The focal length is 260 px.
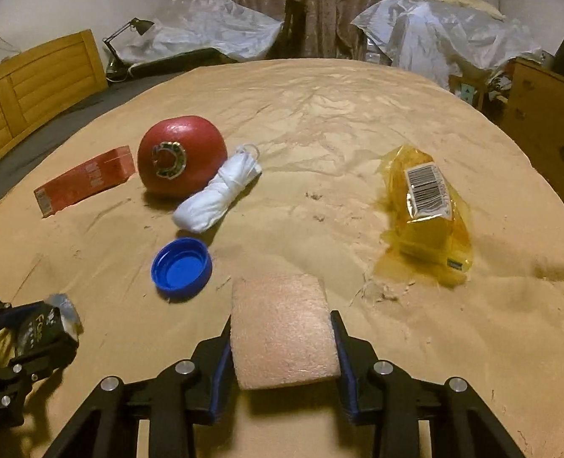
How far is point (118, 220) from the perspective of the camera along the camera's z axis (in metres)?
0.185

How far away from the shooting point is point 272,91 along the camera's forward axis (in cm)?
48.9

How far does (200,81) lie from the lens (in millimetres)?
695

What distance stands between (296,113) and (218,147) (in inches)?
8.74

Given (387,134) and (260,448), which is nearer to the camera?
(260,448)

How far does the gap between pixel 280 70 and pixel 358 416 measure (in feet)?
2.910

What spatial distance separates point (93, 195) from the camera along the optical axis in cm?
21.7

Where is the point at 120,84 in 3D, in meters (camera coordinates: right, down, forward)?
(-0.949, -0.886, 1.138)

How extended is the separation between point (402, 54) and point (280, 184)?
1.619m

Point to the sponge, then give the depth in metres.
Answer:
[283,329], 0.085 metres

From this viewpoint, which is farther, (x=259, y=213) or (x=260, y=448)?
(x=259, y=213)

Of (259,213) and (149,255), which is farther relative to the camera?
(259,213)

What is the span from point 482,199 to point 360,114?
9.03 inches

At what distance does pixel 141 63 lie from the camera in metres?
1.213

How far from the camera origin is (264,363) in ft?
0.252

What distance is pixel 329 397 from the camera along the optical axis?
92 mm

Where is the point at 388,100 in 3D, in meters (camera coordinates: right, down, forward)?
(0.207, -0.257, 0.433)

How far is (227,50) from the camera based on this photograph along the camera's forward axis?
4.496ft
